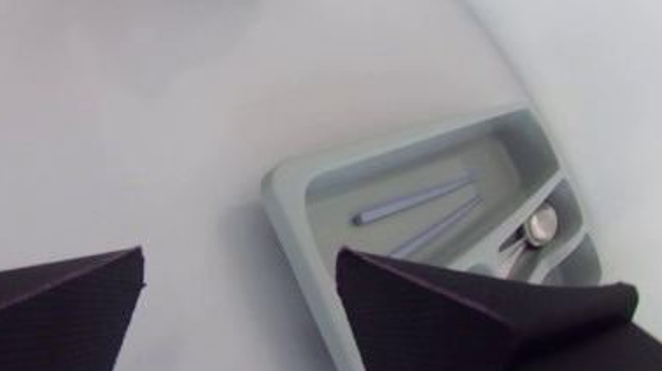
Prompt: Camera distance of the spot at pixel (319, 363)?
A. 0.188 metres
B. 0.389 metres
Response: A

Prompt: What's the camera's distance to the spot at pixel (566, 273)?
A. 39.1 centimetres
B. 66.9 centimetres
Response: A

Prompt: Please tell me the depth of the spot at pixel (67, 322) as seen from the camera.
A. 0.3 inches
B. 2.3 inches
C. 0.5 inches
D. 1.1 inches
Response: B

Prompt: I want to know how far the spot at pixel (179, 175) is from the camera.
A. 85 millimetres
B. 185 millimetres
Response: B

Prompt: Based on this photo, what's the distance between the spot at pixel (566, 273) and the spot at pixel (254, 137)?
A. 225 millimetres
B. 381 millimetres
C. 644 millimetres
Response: B

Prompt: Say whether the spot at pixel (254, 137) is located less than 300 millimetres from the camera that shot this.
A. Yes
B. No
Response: A

